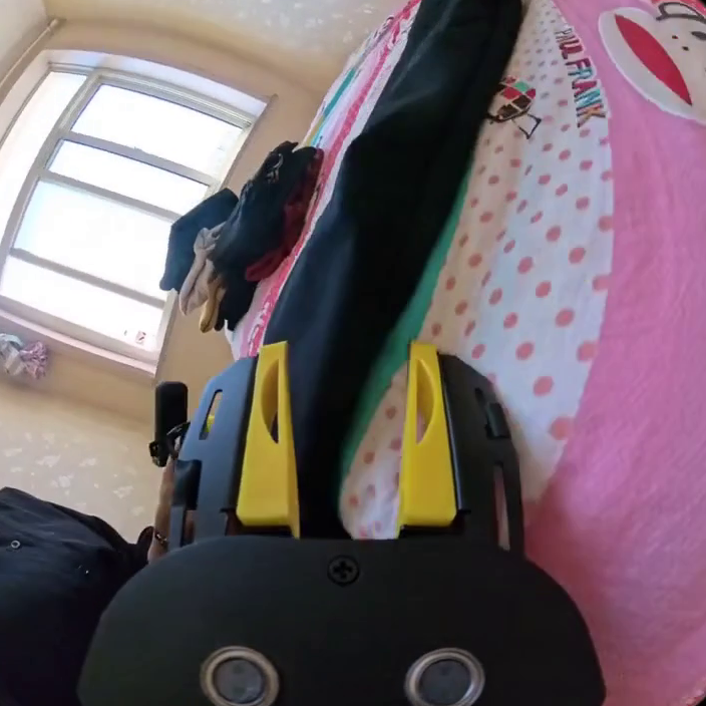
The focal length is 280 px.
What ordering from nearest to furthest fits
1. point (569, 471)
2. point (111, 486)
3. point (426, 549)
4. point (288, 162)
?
point (426, 549) → point (569, 471) → point (288, 162) → point (111, 486)

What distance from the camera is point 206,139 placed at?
4.259 feet

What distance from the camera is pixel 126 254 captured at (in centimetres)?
124.1

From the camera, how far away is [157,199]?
49.49 inches

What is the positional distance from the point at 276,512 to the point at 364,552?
0.02 metres

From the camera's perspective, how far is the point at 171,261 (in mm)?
673

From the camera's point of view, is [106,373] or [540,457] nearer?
[540,457]

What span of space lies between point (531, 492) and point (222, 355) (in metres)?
1.64

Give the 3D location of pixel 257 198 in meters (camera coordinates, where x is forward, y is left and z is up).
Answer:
(0.491, 0.188, 0.306)

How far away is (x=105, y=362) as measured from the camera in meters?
1.17

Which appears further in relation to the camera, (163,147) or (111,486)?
(163,147)

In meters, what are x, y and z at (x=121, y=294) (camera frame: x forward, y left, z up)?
(1.260, 1.309, 0.337)

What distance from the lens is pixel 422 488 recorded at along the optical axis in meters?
0.07

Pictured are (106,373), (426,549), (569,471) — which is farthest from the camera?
(106,373)

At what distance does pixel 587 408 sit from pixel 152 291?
1.81 metres

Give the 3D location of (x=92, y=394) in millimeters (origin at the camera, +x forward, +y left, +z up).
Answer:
(1140, 1429, -226)

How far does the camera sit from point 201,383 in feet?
4.87

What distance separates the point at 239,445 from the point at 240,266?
24.83 inches

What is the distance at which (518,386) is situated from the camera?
9.8 centimetres

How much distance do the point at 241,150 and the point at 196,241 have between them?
0.99m

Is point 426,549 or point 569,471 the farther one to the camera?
point 569,471

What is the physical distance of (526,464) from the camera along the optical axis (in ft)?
0.28

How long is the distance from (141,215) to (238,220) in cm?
130.5
